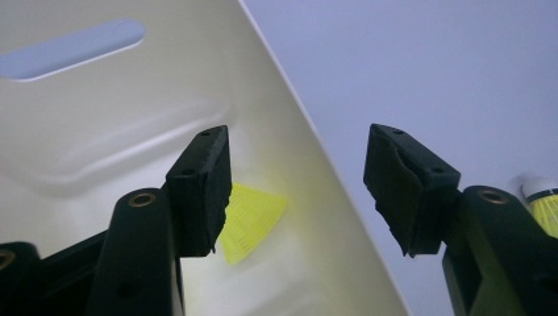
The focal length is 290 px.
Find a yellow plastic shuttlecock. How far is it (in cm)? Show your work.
Pixel: (254, 210)
Edges: (240, 259), (260, 191)
Apparent size = √((260 − 240)² + (259 − 191)²) = 71 px
Physical size ≈ 6.0 cm
Distance from the camera = focal length × physical size / apparent size = 290 × 6.0 / 71 = 24.5 cm
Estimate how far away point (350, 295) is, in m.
0.25
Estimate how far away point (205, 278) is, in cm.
23.6
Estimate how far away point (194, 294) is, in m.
0.23
